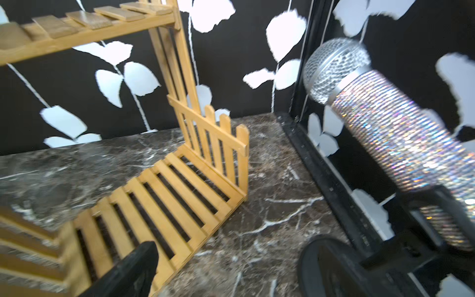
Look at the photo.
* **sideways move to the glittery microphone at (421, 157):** Right 0.119 m
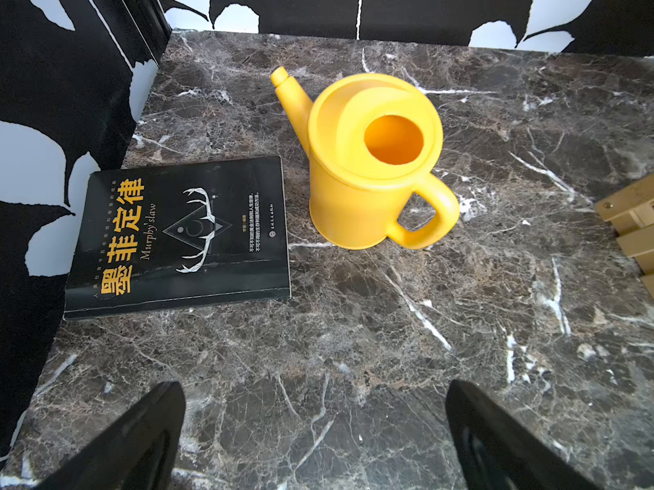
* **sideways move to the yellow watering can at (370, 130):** Right 0.041 m
